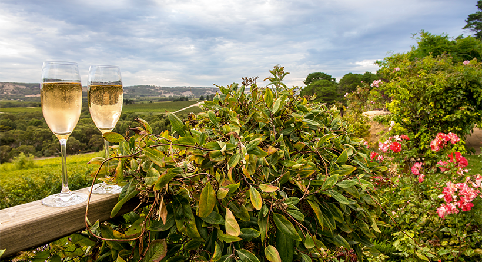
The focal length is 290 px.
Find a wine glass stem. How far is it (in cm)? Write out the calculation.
Pixel: (64, 169)
Edges: (63, 138), (65, 196)
Size in the image = √((65 − 63)² + (196 − 138)²) = 58 px
True size ≈ 8.7 cm
Distance = focal length × true size ÷ size in the image = 290 × 8.7 ÷ 58 = 43.5 cm
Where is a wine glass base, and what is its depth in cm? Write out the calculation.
Pixel: (64, 199)
Edges: (42, 202), (87, 197)
Size in the image = √((87 − 42)² + (202 − 197)²) = 45 px
True size ≈ 6.4 cm
Distance = focal length × true size ÷ size in the image = 290 × 6.4 ÷ 45 = 41.2 cm
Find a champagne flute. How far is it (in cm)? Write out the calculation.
Pixel: (62, 117)
Edges: (60, 62), (64, 205)
Size in the image = √((64 − 60)² + (205 − 62)²) = 143 px
True size ≈ 24.2 cm
Distance = focal length × true size ÷ size in the image = 290 × 24.2 ÷ 143 = 49.1 cm
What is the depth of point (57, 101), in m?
0.486
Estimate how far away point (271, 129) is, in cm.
54.0
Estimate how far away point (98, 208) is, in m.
0.389
